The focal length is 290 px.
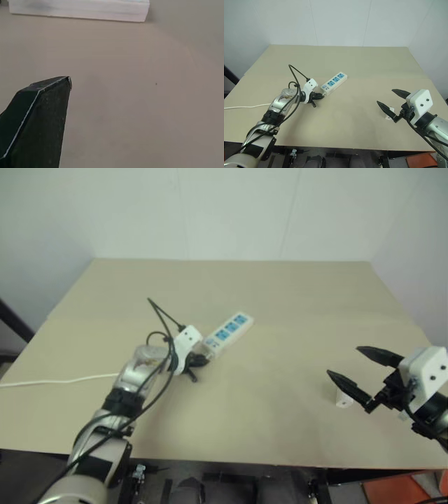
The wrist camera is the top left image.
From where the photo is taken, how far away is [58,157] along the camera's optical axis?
0.09 m

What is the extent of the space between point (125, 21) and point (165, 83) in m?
0.11

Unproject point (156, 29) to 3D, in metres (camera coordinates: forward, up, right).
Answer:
(0.393, 0.077, 0.063)

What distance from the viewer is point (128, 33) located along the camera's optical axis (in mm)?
377

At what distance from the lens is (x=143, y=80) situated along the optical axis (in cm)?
32.6

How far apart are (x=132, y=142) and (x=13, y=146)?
21.1cm

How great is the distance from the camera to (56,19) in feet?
1.20

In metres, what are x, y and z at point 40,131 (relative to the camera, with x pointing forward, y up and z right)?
(0.075, -0.012, -0.018)

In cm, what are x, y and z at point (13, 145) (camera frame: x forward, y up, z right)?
(6.3, -1.3, -2.0)

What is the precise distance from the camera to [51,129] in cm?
8.6

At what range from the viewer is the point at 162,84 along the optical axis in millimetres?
326

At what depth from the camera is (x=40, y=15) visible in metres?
0.36

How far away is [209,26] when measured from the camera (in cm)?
42.3

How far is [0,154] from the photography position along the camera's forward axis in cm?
6.2
